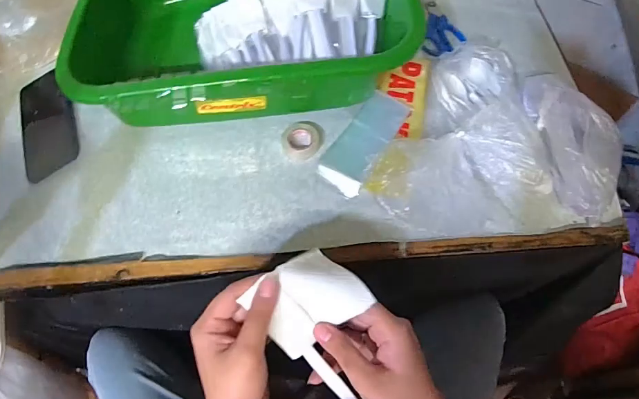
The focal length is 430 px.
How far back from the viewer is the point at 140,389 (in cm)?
48.6

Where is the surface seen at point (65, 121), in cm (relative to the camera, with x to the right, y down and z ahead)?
(-34.2, -11.8, 49.3)

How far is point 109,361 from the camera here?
510mm

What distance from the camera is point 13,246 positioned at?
0.416 m

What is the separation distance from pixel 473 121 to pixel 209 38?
0.327 meters

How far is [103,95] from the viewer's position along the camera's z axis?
359mm

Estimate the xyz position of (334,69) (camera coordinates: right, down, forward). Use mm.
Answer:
(11, -117, 368)

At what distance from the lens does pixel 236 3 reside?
46.4 centimetres

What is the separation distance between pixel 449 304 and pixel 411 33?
1.227 feet

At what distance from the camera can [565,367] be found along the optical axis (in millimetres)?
1060

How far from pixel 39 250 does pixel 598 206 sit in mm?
661

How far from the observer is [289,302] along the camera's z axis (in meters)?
0.333

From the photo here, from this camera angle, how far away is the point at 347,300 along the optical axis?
33.7 centimetres

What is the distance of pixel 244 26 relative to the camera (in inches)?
18.30

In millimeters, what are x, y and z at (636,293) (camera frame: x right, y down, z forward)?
(896, 235, 937)

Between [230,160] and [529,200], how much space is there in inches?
13.85
